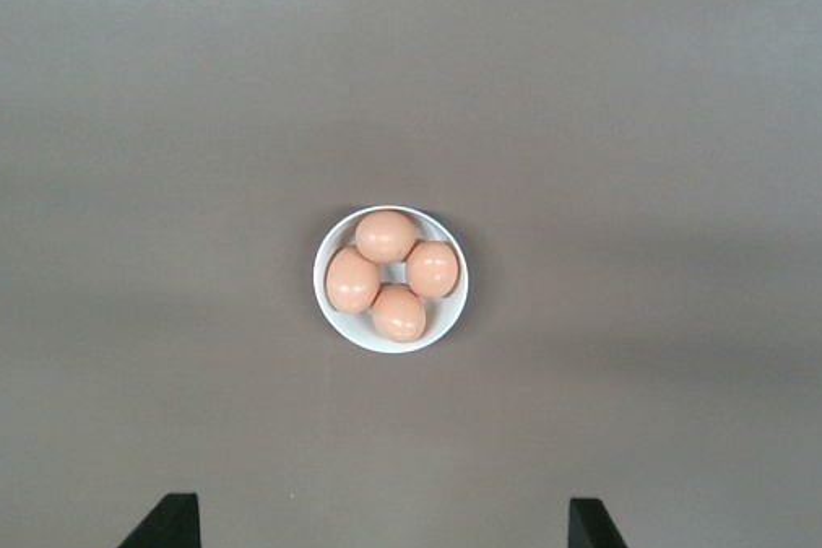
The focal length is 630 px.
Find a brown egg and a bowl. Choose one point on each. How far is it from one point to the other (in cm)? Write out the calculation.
Brown egg: pixel (400, 316), depth ≈ 48.7 cm
Bowl: pixel (356, 329), depth ≈ 50.2 cm
Offset in the image plane ≈ 3.7 cm
Depth offset = 50.2 − 48.7 = 1.5 cm
Distance = √(offset in the image plane² + depth offset²) = √(3.7² + 1.5²) = 4.0 cm
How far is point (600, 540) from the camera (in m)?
0.125
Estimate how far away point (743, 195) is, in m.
0.497
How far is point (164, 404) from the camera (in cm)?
58.0
